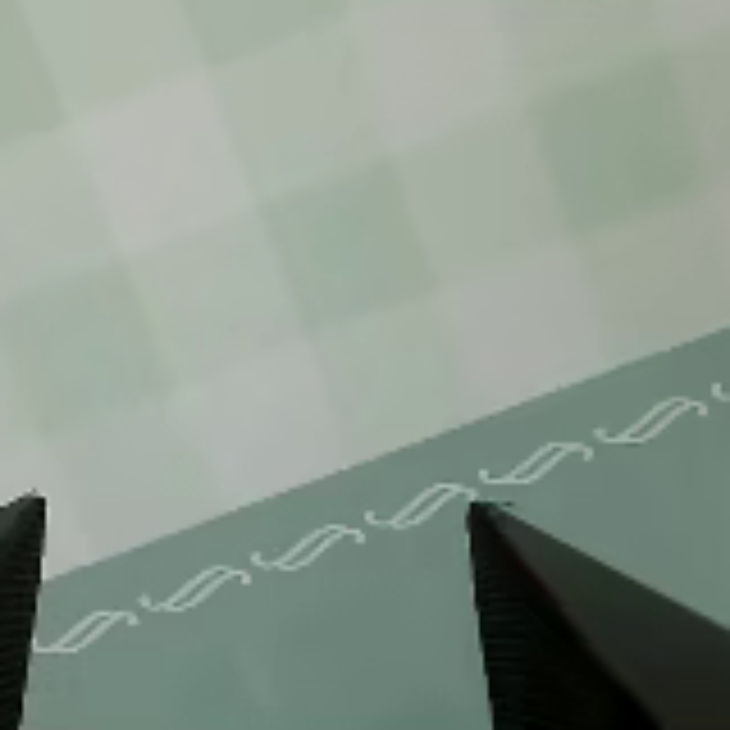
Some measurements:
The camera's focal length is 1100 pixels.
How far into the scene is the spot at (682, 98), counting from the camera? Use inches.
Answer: 12.0 inches.
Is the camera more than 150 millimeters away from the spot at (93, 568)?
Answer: Yes.
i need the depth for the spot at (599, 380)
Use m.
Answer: 0.316 meters.
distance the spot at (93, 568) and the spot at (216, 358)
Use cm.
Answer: 7.0 centimeters.
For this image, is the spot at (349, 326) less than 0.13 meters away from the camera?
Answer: No.
